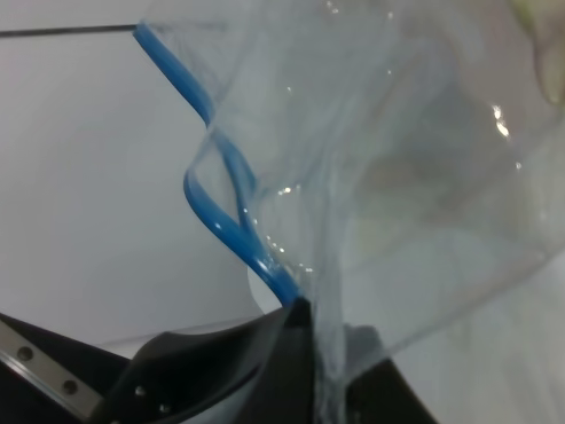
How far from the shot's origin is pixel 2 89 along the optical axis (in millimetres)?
578

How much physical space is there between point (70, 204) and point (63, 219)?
0.068 ft

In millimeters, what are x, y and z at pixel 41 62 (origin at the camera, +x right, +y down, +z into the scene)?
(-193, -120, 568)

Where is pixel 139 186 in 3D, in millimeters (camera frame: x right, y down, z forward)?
(-135, -24, 662)

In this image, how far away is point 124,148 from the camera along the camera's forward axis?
24.83 inches

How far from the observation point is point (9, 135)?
0.605 metres

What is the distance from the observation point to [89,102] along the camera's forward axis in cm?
59.6

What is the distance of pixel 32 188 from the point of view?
645 millimetres

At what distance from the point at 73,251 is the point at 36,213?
6.1 cm

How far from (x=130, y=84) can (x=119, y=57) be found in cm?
2.5

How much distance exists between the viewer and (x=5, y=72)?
0.570 metres

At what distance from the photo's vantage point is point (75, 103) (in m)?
0.595

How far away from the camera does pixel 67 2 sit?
0.534 m

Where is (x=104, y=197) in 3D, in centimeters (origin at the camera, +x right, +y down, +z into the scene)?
(-16.7, -1.4, 66.6)

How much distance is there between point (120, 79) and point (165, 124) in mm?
56

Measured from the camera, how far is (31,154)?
0.621 m
